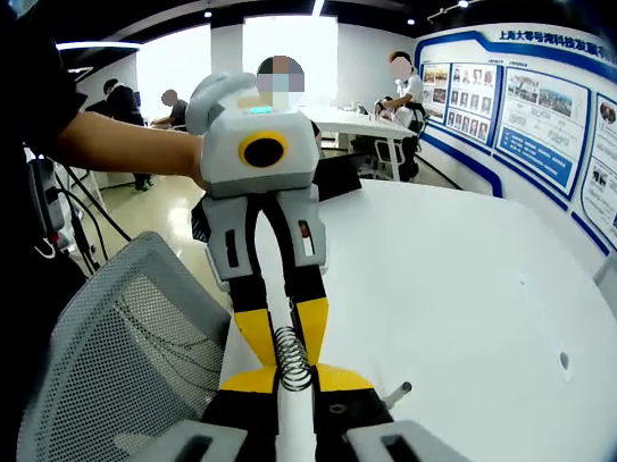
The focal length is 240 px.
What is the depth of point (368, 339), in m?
0.291
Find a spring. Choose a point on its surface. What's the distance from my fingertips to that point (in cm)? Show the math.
Where the fingertips would meet: at (304, 363), depth ≈ 12.5 cm
Spring: at (291, 358), depth ≈ 12.8 cm
Ahead = object depth − fingertip depth = 12.8 − 12.5 = 0.3 cm
Right of the fingertips ≈ -0.7 cm
Down from the fingertips ≈ -0.2 cm
Total distance = √(ahead² + right² + down²) = √(0.3² + (-0.7)² + (-0.2)²) = 0.8 cm
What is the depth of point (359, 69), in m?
3.230
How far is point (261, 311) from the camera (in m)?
0.141
